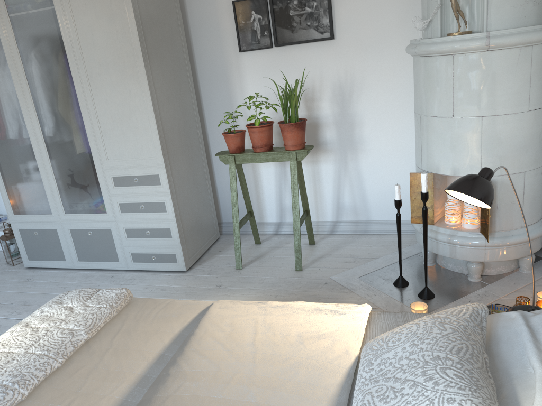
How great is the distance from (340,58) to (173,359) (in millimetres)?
2468

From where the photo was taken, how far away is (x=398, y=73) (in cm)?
312

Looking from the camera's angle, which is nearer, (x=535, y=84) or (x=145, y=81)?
(x=535, y=84)

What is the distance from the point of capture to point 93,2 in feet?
9.12

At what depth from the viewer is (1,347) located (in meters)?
1.51

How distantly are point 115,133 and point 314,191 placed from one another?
1.49 m

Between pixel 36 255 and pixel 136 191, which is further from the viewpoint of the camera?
pixel 36 255

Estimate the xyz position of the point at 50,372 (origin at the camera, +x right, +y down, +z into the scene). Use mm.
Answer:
(-655, 479, 1395)

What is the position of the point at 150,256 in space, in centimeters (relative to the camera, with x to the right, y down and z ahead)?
(-86, 32, 333)

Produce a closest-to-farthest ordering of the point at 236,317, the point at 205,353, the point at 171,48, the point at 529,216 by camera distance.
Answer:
the point at 205,353, the point at 236,317, the point at 529,216, the point at 171,48

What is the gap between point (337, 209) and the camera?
11.8 feet

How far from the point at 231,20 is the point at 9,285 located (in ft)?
8.25

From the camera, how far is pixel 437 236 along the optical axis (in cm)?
268

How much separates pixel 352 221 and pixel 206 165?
120cm

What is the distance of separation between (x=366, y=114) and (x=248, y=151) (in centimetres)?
88

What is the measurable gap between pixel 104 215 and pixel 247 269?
42.7 inches

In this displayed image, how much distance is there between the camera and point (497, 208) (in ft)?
8.18

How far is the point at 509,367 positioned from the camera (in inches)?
41.8

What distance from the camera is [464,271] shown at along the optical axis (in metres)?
2.77

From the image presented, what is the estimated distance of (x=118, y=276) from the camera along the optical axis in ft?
11.0

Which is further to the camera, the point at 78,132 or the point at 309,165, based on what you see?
the point at 78,132

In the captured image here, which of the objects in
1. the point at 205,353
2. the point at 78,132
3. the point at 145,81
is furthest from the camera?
the point at 78,132

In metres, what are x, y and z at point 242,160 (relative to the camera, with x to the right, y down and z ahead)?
(-0.19, -0.34, 3.12)
